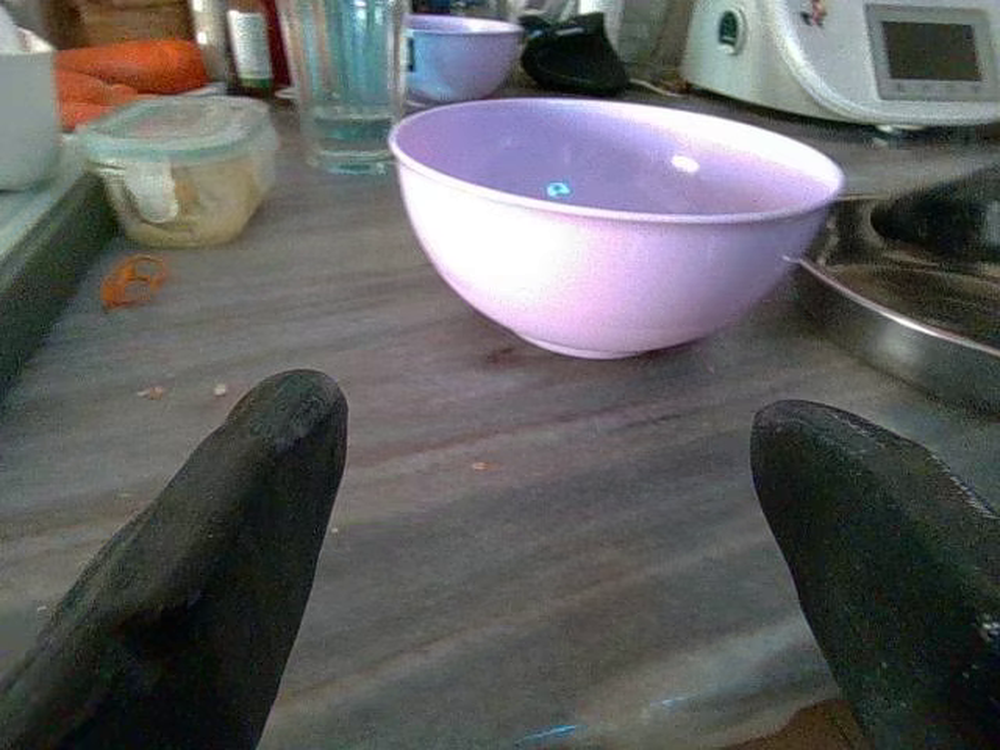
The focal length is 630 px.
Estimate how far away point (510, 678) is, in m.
0.120
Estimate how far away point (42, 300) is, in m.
0.209
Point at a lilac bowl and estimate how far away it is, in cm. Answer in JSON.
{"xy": [610, 219], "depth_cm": 15.1}
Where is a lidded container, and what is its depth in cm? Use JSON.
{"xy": [177, 171], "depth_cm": 24.6}
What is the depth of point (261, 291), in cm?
24.4
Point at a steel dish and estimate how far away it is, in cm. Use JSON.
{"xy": [922, 328], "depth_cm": 20.4}
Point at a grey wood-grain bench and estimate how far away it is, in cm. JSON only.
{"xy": [471, 517], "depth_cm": 15.3}
